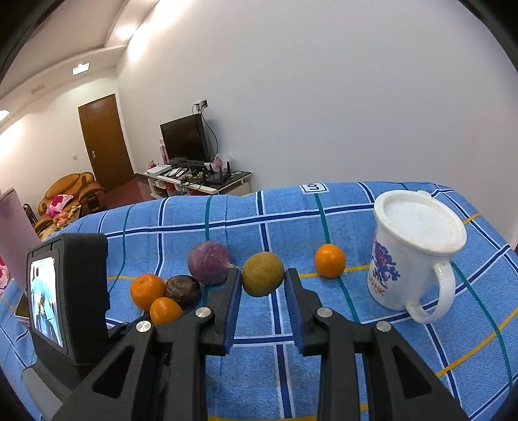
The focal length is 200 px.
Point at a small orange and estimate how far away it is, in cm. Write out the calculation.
Location: (330, 259)
Endpoints: (328, 278), (332, 243)
Size in the image = sqrt((332 - 328)**2 + (278 - 243)**2) = 35 px
True size ~ 3.9 cm
Distance from the camera = focal length * true size / size in the image = 200 * 3.9 / 35 = 22.3 cm
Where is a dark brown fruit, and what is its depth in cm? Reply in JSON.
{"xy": [182, 288], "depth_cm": 19.9}
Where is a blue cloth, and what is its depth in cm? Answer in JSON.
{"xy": [263, 379], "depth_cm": 12.9}
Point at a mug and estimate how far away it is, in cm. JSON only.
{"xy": [420, 234], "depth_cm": 12.2}
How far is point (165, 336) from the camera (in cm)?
6.4
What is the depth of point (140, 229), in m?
0.28
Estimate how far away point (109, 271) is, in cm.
25.6
